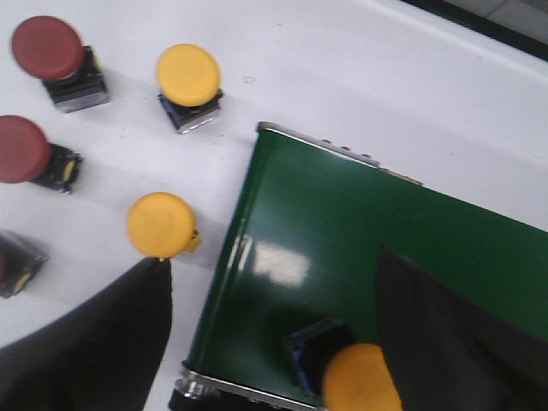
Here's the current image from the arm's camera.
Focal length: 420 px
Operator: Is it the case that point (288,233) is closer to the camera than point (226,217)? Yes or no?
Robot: yes
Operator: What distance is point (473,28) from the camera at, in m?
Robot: 0.381
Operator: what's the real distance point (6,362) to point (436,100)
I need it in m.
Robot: 0.367
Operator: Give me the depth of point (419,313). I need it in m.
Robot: 0.095
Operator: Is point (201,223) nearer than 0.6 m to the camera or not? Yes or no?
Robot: yes
